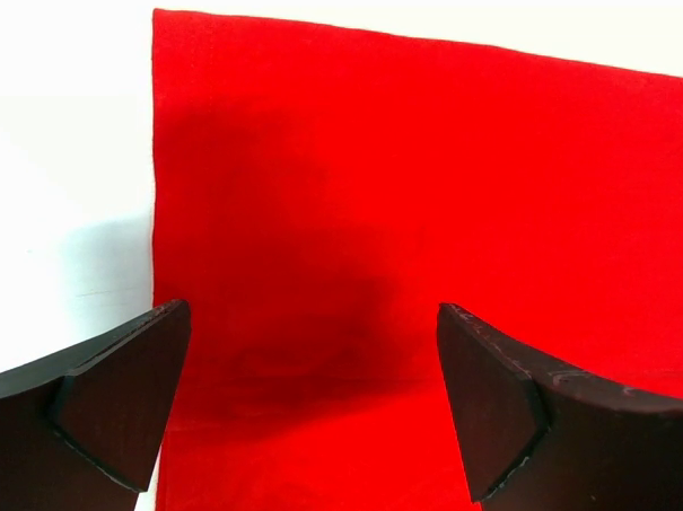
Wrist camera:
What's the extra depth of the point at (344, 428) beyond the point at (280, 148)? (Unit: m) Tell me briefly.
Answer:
0.041 meters more distance.
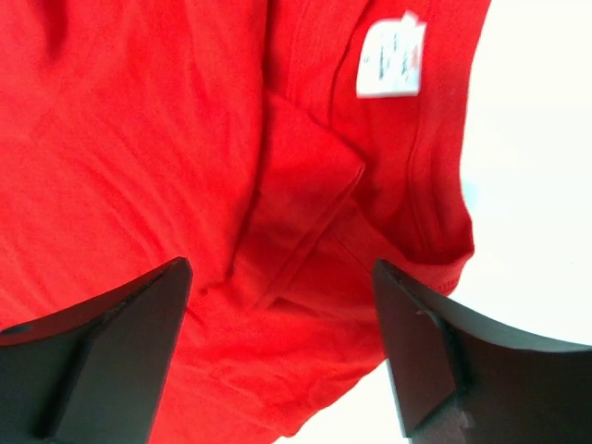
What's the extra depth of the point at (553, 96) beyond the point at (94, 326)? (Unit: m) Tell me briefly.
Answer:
0.071 meters more distance.
